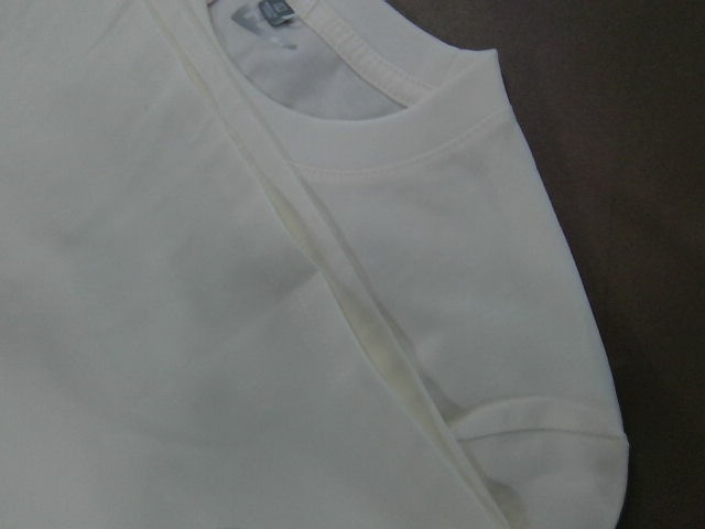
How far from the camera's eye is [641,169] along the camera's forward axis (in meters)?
0.167

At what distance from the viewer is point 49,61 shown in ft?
0.867

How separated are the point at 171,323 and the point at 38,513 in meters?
0.112

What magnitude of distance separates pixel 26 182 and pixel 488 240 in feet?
0.753

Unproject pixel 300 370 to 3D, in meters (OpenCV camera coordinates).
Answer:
(-0.021, 0.042, 0.198)

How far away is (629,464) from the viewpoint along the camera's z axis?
0.524 ft

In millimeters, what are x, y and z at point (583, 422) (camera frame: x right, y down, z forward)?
(74, 52, 165)

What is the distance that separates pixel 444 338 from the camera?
0.597 ft

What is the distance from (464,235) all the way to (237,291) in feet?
0.311

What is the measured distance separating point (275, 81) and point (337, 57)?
0.092 feet

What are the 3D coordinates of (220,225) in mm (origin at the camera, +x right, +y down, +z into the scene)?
(-57, -16, 217)

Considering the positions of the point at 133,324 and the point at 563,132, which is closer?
the point at 563,132

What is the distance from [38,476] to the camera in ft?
0.770

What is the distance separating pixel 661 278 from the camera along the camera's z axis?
16.2cm

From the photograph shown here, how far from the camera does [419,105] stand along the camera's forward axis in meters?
0.194

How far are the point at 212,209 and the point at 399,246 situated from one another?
84mm

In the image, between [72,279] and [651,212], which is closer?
[651,212]

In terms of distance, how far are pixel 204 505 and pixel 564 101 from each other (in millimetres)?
206

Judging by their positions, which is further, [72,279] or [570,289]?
[72,279]

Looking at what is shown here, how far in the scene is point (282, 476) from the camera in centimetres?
19.5

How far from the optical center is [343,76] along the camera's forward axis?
0.206 m
